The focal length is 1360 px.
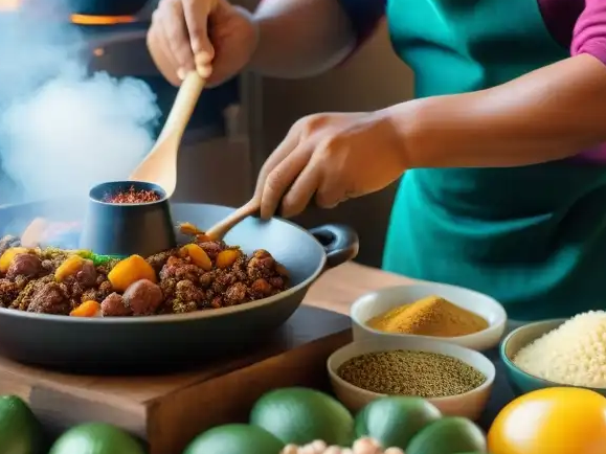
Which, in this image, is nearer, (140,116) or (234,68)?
(234,68)

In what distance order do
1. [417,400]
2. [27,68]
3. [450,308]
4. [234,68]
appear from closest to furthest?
[417,400], [450,308], [234,68], [27,68]

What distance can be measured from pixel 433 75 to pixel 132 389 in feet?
2.88

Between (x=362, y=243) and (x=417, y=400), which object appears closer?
(x=417, y=400)

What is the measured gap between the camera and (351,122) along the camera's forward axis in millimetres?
1461

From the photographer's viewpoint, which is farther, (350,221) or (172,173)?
(350,221)

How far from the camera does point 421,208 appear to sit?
6.65 ft

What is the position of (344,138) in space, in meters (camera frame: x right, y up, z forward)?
(0.04, 0.09, 1.43)

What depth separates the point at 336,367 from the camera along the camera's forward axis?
131 centimetres

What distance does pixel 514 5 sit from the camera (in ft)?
5.75

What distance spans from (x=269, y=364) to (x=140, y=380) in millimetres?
127

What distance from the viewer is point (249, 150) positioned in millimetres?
2900

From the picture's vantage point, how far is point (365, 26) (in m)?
2.07

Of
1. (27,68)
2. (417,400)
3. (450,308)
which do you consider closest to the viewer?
(417,400)

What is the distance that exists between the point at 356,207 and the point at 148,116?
0.59 m

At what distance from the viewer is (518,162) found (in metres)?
1.55

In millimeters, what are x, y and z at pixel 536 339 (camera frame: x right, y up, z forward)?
(240, -116, 1408)

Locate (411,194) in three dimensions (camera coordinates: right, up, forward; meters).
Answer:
(0.16, 0.05, 2.06)

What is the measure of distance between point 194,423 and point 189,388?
0.03 m

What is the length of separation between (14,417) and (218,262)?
11.5 inches

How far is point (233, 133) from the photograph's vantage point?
286 cm

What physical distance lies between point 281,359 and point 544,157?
0.44 meters

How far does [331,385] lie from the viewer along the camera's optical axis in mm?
1319
